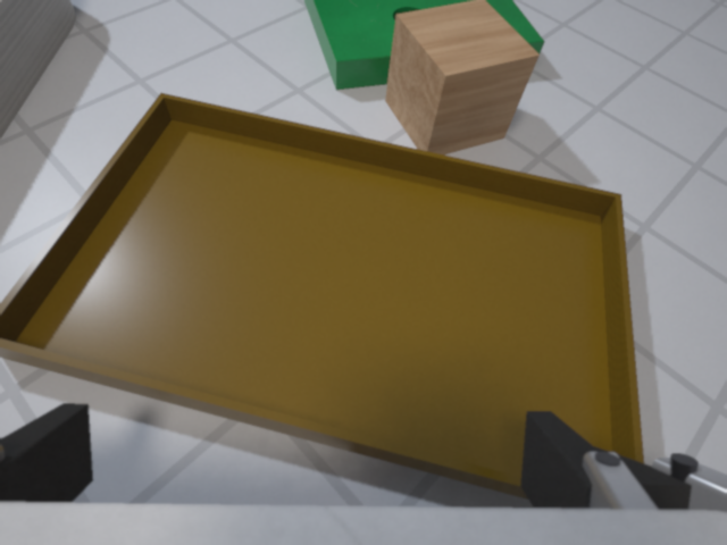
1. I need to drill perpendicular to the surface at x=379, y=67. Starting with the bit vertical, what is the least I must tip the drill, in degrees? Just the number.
90
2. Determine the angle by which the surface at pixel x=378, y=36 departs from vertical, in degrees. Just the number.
90
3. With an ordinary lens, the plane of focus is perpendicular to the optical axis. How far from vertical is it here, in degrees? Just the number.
58
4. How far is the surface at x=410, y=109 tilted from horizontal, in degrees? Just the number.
90
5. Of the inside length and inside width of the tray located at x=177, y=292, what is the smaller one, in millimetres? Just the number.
120
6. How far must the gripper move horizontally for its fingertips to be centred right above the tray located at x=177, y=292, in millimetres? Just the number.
70
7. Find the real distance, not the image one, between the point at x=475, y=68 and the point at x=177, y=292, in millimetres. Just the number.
145
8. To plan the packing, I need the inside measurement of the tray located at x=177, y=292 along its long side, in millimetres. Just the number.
202
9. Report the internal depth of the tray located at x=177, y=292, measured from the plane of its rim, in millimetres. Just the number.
13
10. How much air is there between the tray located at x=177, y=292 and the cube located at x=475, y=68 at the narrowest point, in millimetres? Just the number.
11
